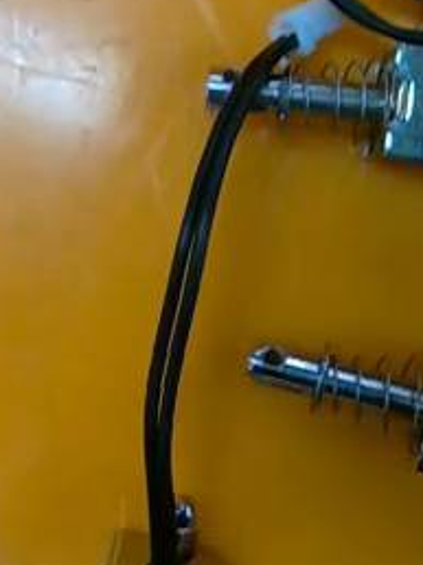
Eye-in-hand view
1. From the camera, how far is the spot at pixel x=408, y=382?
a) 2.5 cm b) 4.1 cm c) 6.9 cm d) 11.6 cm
d)
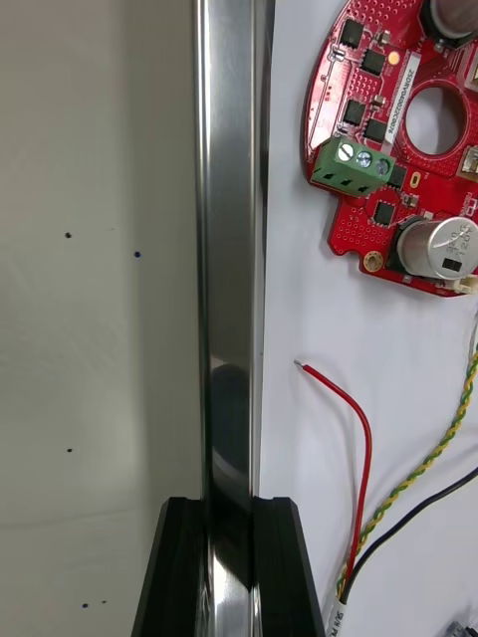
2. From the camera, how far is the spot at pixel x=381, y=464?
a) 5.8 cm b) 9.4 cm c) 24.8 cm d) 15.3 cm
d)
